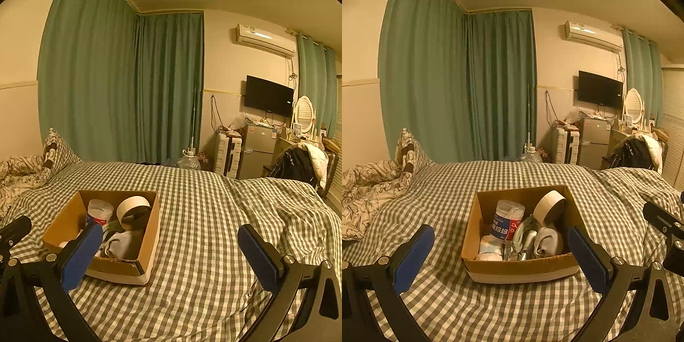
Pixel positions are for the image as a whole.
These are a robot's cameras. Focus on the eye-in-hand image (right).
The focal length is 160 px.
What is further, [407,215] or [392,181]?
[392,181]

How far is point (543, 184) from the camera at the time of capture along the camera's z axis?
0.56 m

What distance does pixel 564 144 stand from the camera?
5.861 feet

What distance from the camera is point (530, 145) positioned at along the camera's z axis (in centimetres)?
208.4

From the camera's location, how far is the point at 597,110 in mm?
1953

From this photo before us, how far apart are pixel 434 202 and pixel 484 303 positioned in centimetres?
35.5

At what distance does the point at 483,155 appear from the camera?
240.6 cm

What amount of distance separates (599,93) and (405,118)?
88.53 inches

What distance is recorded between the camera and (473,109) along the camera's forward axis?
2.08m

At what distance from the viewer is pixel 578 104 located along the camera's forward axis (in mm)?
1966

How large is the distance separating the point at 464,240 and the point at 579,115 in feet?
6.57

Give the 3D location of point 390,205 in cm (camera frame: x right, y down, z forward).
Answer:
(-36.6, 10.0, 37.8)

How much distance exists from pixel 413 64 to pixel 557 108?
178.7 cm

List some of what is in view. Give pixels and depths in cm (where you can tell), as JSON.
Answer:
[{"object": "open cardboard box", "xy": [517, 265], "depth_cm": 21.5}, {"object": "grey sock", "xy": [549, 242], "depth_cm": 28.1}, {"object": "pillow", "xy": [410, 150], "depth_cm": 52.2}, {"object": "small packet", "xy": [490, 250]}, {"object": "checked bedspread", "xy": [444, 200], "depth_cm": 48.5}, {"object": "heater", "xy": [565, 145], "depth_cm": 178.9}]

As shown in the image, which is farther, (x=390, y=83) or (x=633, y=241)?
(x=390, y=83)

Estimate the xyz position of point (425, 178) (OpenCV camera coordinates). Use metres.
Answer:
(-0.363, 0.027, 0.606)

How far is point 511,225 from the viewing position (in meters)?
0.33

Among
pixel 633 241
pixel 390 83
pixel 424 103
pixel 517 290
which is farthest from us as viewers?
pixel 424 103
